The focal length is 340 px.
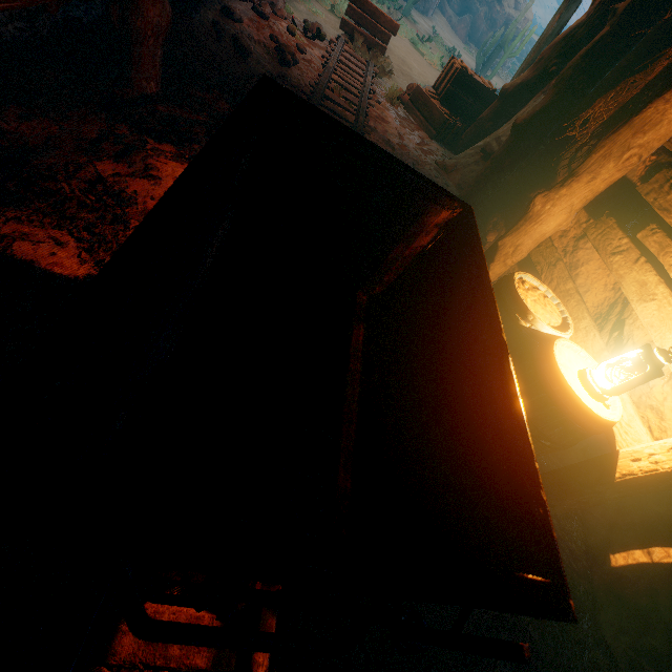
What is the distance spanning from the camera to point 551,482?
240 centimetres

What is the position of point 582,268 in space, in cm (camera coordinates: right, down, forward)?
(281, -77, 383)

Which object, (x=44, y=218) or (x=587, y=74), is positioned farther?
(x=587, y=74)

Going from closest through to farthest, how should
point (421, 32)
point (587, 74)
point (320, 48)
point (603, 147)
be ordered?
point (603, 147), point (587, 74), point (320, 48), point (421, 32)

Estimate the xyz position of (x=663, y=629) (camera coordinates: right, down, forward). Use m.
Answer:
(2.16, 1.93, 2.21)

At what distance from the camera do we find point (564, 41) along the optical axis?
15.7 feet

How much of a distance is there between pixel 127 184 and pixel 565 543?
4.49 meters

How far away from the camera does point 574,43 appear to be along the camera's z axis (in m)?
4.71

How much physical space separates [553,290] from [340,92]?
4.67 meters

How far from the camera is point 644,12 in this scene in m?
3.60

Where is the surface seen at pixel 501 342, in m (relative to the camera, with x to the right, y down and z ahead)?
(0.52, 0.02, 1.05)

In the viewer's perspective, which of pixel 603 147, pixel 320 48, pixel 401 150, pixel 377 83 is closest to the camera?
pixel 603 147

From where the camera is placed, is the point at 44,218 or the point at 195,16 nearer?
the point at 44,218

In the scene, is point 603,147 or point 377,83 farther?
point 377,83

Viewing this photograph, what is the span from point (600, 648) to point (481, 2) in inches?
1464

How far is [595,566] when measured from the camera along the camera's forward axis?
2.71m

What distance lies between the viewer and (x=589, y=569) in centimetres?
272

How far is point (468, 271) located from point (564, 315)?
5.88 ft

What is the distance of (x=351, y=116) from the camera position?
5324mm

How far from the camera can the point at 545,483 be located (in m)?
2.44

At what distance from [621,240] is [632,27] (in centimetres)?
276

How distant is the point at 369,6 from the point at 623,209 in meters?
6.64

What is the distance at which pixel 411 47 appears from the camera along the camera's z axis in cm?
1405
